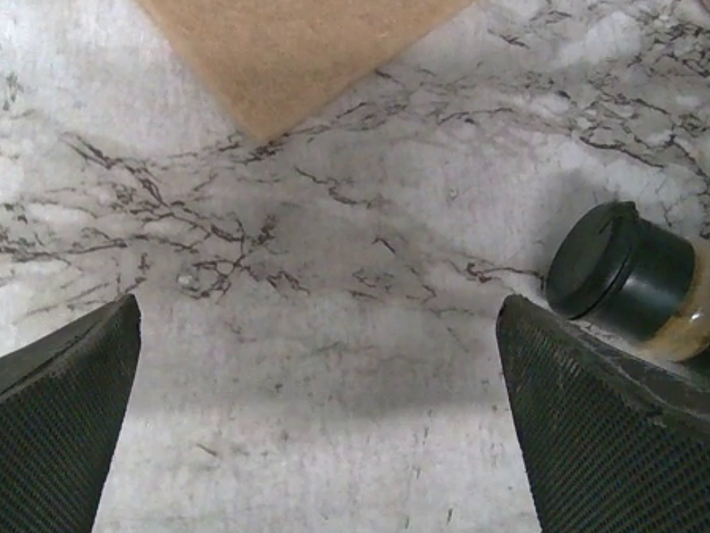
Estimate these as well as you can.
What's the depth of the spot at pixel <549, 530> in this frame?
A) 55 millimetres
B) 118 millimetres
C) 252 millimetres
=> B
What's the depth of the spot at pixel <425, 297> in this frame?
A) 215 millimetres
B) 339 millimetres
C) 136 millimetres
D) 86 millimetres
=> A
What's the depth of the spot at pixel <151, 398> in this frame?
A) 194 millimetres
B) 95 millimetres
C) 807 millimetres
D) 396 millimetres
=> A
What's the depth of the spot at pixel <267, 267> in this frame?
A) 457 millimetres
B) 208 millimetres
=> B
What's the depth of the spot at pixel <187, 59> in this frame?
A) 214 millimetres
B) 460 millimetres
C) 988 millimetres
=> A
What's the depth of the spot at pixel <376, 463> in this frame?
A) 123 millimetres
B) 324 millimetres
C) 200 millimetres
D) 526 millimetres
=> C
